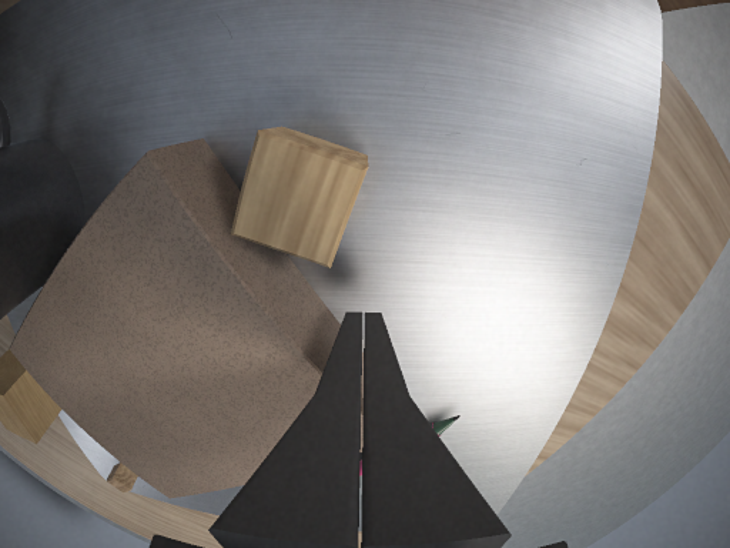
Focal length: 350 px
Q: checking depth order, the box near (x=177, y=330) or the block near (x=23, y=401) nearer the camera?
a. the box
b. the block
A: a. the box
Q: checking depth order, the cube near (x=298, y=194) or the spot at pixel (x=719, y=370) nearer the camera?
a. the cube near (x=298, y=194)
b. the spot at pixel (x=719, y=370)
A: a. the cube near (x=298, y=194)
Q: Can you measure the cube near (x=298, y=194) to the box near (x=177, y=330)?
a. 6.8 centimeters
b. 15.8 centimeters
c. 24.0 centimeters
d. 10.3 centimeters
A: a. 6.8 centimeters
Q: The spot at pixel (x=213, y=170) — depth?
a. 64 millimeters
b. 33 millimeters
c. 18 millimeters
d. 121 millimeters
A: d. 121 millimeters
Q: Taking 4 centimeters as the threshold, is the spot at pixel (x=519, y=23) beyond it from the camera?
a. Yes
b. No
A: a. Yes
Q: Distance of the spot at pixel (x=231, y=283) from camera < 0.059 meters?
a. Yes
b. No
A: b. No
